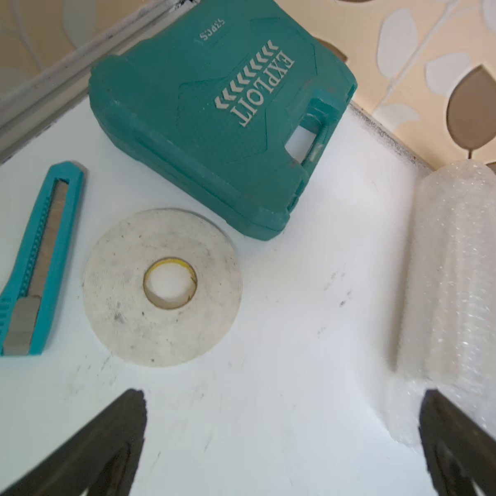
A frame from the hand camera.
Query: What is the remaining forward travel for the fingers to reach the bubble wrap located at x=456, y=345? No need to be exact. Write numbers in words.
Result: twelve centimetres
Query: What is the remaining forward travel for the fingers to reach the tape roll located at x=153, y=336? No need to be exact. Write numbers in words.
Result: ten centimetres
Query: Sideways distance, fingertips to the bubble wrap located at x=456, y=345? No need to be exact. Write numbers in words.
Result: right by fifteen centimetres
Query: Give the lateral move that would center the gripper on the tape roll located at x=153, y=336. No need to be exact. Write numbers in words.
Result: left by ten centimetres
